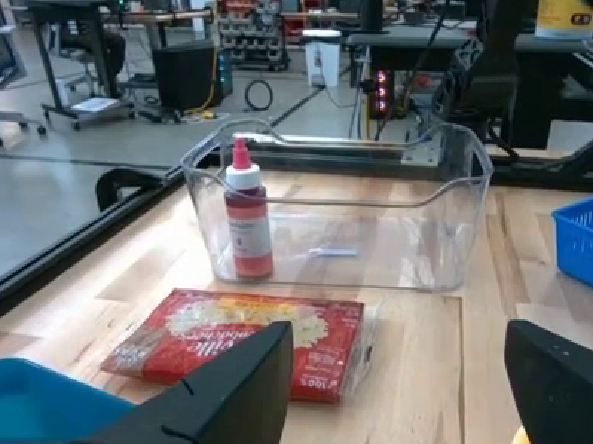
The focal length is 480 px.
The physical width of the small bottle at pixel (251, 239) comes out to 3.1 centimeters.
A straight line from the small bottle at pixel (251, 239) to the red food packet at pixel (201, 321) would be 8.3 centimeters long.
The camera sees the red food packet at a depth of 34.1 centimeters.
